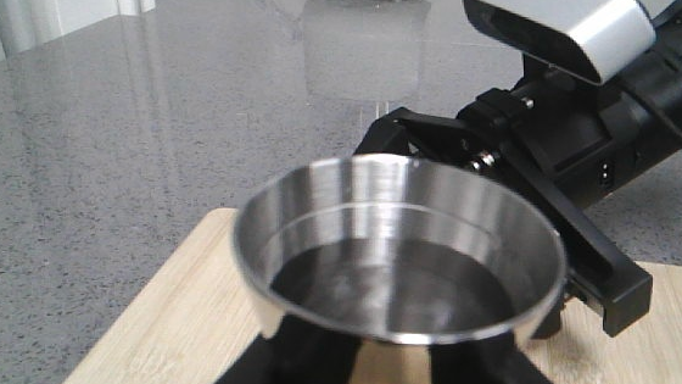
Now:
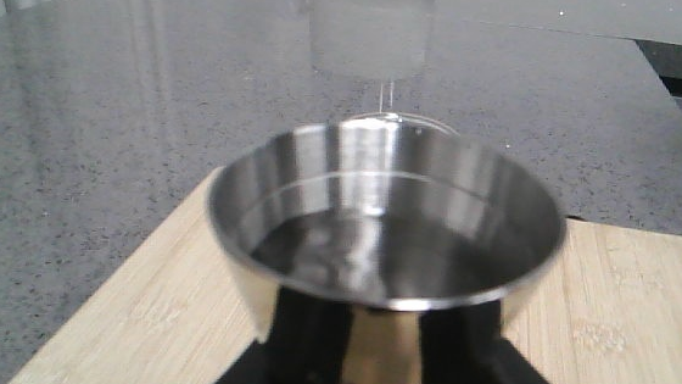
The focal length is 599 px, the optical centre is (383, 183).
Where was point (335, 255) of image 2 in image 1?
moved
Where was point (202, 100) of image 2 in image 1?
[197, 139]
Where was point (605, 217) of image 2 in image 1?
hidden
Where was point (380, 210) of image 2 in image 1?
moved
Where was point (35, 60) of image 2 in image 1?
[34, 104]
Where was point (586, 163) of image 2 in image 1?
hidden
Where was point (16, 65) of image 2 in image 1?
[16, 111]
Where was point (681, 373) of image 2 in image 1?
out of view
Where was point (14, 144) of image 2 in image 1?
[15, 193]
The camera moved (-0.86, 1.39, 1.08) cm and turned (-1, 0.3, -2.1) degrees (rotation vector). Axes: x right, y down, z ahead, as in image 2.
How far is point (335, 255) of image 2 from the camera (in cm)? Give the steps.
In image 1: it moved, so can't triangulate
Estimated depth ~ 11.8 cm
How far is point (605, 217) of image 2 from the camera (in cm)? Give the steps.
In image 1: hidden, so can't triangulate
Estimated depth ~ 33.7 cm
